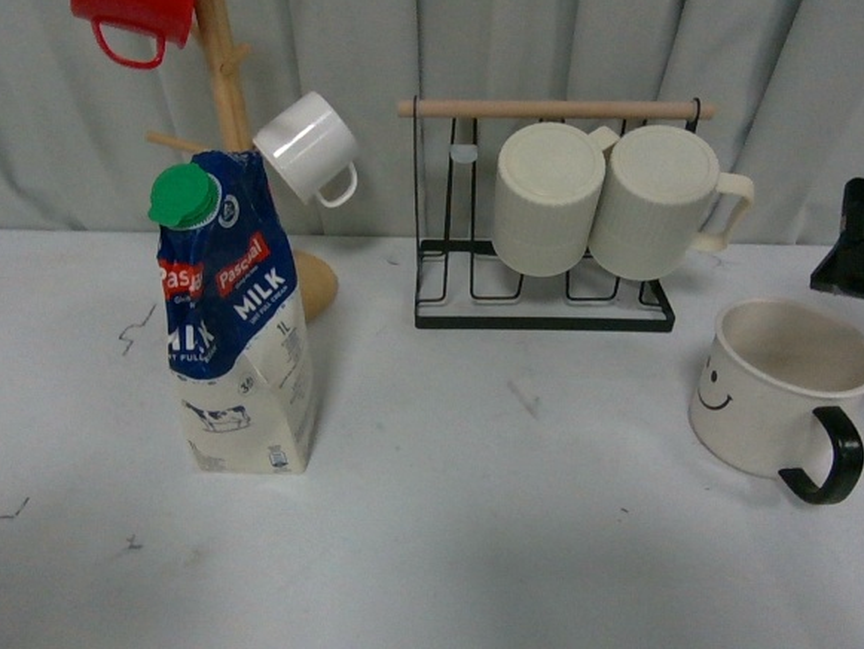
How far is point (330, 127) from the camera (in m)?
0.49
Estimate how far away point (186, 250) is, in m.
0.29
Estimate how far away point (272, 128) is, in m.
0.48
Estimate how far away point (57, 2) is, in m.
0.38
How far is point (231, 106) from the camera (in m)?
0.44
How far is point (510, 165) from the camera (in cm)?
41.7
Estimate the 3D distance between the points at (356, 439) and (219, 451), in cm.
10.8
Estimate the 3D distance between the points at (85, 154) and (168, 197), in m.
0.36
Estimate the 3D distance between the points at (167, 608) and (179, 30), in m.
0.36
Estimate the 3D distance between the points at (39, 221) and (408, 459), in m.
0.50
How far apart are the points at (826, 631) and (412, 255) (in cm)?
43.1
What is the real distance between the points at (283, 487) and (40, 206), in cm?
45.1
